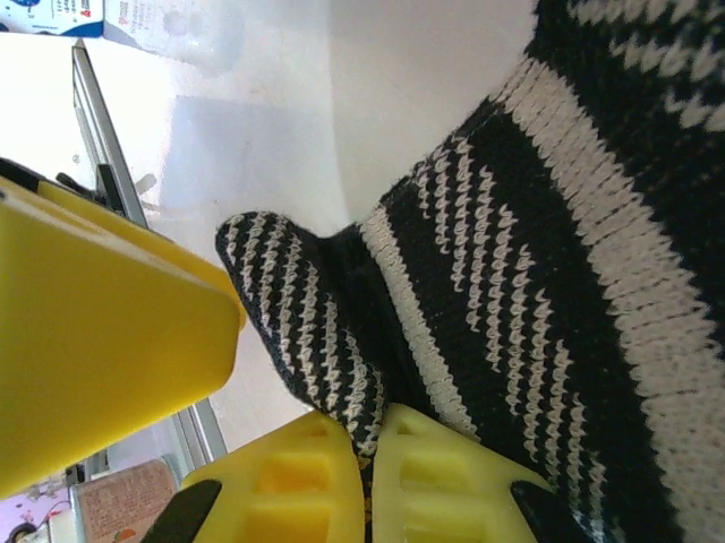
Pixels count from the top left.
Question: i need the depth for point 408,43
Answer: Looks like 97 millimetres.

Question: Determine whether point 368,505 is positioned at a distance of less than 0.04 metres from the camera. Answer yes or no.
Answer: no

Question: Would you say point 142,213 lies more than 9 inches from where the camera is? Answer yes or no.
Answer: yes

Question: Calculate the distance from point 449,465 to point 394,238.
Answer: ~44 millimetres

